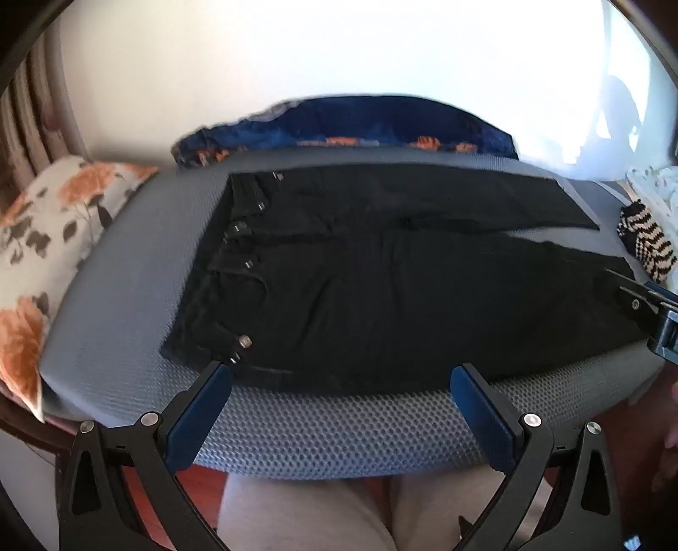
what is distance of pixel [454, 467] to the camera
15.9cm.
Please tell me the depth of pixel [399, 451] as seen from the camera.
17.4cm.
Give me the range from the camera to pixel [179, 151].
50.9cm.
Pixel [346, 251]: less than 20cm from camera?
No.
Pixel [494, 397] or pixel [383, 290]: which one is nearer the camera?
Pixel [494, 397].
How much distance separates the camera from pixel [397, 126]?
47.9cm.
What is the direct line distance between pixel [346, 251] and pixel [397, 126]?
35.8cm.
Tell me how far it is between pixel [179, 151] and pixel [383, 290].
61.8cm.
